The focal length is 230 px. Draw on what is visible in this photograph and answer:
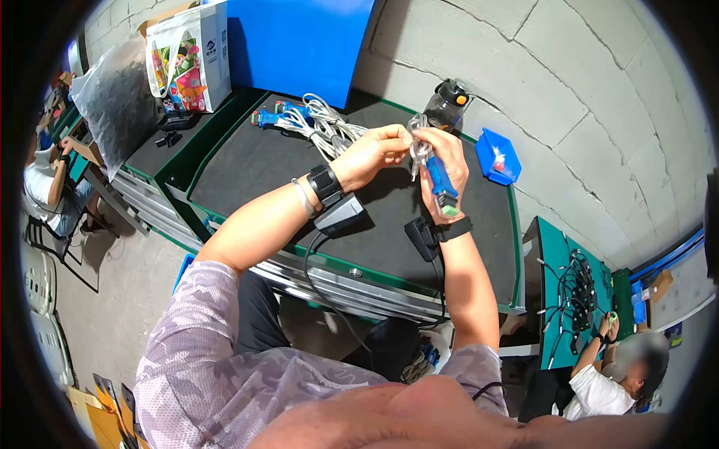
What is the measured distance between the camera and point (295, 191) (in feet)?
0.966

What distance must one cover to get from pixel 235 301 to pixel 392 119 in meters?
0.529

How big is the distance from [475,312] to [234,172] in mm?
479

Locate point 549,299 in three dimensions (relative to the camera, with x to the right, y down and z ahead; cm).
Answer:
(61.9, 25.4, 59.9)

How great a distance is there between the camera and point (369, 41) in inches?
16.88

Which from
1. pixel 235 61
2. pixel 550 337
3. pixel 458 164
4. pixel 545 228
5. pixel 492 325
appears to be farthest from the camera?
pixel 545 228

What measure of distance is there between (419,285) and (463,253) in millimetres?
95

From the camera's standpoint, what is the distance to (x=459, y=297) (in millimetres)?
328

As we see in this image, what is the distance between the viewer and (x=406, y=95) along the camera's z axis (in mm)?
544

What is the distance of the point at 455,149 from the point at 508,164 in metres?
0.374

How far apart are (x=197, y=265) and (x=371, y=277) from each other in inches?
10.65

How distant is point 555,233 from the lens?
75.7 centimetres

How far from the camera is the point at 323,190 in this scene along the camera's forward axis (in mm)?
299

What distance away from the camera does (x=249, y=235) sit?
0.266m

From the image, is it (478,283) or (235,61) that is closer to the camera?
(478,283)

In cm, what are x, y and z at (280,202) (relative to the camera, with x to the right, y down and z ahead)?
(-12.0, -3.2, 28.5)

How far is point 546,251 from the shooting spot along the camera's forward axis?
693mm

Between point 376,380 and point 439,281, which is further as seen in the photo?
point 439,281

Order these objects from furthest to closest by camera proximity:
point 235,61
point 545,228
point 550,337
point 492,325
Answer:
point 545,228 > point 550,337 > point 235,61 > point 492,325

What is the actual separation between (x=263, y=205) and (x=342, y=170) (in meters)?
0.114

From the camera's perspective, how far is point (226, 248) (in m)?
0.254

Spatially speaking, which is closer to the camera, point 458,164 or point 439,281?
point 458,164

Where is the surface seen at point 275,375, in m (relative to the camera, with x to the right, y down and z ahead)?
(-0.120, 0.184, 0.222)
